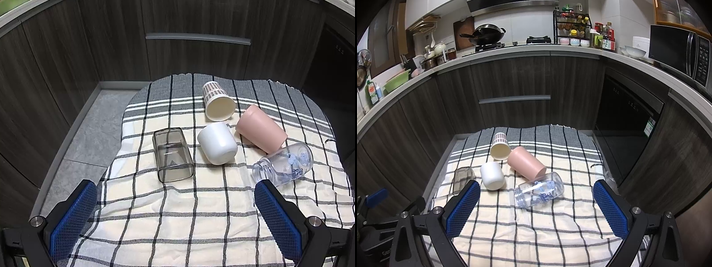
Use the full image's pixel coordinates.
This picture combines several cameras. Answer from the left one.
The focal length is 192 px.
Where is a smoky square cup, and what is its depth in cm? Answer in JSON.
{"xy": [172, 154], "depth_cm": 39.6}
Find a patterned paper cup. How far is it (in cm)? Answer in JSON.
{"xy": [216, 106], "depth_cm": 43.0}
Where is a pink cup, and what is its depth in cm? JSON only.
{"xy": [261, 128], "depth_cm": 36.7}
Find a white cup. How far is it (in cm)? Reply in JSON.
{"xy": [217, 143], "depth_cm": 34.6}
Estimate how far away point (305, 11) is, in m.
0.690
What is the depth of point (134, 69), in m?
1.161
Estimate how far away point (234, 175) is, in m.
0.361
